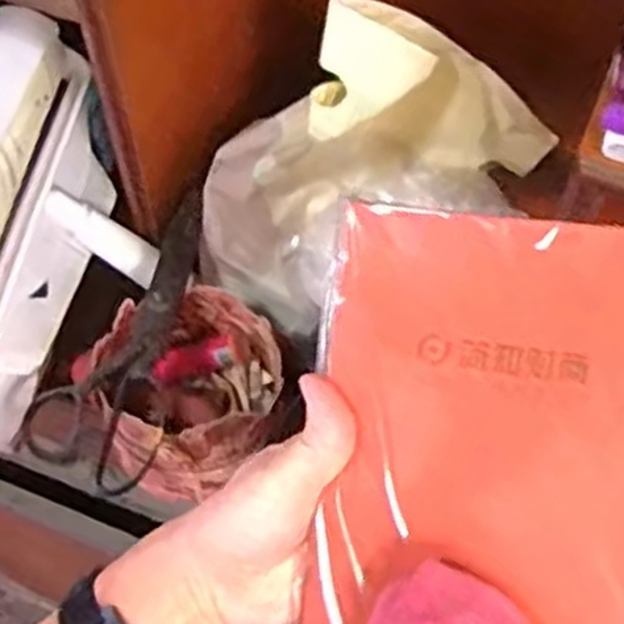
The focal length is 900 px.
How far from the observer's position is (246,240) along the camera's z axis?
0.644 m

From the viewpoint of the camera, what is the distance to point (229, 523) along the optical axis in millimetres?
392

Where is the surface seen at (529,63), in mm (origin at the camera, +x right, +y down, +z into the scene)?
(179, -201, 746)

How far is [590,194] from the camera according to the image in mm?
435

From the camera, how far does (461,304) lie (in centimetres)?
37.3

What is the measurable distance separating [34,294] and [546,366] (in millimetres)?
357

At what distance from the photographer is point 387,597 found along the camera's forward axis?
377mm

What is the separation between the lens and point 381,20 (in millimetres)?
602

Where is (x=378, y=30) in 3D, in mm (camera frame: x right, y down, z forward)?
(42, -174, 575)

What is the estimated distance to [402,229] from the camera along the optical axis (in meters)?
0.376

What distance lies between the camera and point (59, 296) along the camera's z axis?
619 mm

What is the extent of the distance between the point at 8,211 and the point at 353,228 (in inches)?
11.47

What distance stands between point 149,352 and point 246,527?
0.709 feet

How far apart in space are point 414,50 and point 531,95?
214mm

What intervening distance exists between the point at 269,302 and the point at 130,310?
0.327 feet

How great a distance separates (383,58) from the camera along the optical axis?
0.578 m

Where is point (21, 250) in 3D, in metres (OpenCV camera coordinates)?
(-0.184, -0.038, 0.589)
